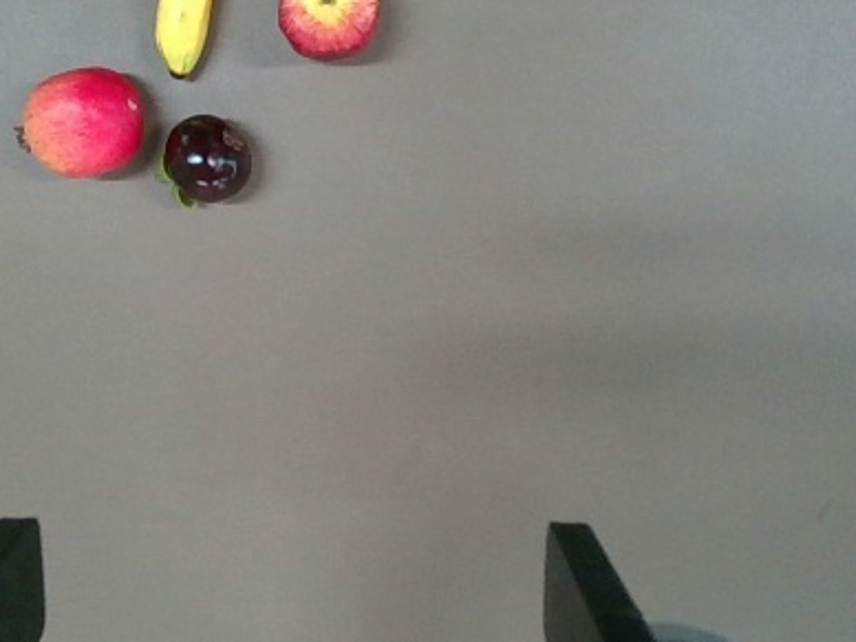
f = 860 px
From the wrist camera view, how far is the dark plum-like fruit at (204, 151) from the fingertips?
Approximately 17.2 inches.
